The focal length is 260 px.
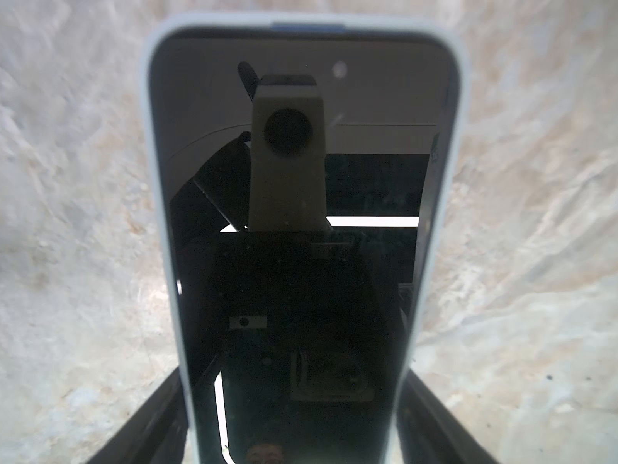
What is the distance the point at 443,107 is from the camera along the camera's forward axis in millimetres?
83

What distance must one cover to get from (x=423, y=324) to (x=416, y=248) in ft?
0.107

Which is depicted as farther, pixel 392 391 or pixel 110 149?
pixel 392 391

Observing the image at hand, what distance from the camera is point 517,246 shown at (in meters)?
0.100

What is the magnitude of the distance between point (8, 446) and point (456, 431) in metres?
0.189

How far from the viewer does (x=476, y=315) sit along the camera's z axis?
0.354 ft

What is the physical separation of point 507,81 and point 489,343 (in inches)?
3.62

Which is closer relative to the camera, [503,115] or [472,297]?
[503,115]

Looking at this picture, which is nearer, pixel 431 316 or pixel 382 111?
pixel 382 111

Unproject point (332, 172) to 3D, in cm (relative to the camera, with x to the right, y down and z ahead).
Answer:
(0.7, -1.8, 8.5)

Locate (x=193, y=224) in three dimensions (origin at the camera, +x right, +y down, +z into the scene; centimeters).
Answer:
(-3.9, -0.2, 8.5)

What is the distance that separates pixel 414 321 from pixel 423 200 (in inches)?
1.72

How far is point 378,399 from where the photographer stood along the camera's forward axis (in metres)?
0.098

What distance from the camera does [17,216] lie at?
81 millimetres

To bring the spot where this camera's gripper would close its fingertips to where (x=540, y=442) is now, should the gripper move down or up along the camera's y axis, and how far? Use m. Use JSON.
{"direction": "down", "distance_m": 0.045}

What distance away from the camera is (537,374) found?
0.120 metres

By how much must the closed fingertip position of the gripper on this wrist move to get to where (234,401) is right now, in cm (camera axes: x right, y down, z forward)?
(-2.0, 0.8, 0.0)

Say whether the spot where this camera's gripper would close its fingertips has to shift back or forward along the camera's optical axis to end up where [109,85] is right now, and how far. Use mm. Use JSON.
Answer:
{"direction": "back", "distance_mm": 22}

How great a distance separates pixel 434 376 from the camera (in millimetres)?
116

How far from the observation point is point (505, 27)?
3.05 inches

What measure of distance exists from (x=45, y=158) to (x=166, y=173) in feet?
0.123

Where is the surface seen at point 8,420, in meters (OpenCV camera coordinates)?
(-0.135, 0.079, 0.107)

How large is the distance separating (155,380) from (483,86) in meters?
0.155

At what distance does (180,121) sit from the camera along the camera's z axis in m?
0.077

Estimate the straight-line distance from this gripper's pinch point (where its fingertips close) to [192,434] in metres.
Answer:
0.042
